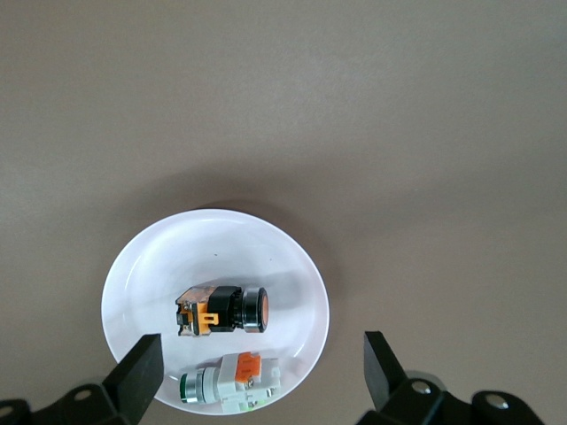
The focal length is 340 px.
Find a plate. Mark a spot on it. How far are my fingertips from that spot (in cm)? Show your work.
Where the fingertips would meet: at (262, 338), depth ≈ 16.4 cm
Plate: at (199, 247), depth ≈ 28.3 cm
Ahead = object depth - fingertip depth = 28.3 - 16.4 = 11.9 cm
Right of the fingertips ≈ -6.0 cm
Down from the fingertips ≈ -3.2 cm
Total distance = √(ahead² + right² + down²) = √(11.9² + (-6.0)² + (-3.2)²) = 13.7 cm
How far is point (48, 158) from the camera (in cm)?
26.6
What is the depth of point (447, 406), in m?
0.10
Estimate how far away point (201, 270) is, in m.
0.29
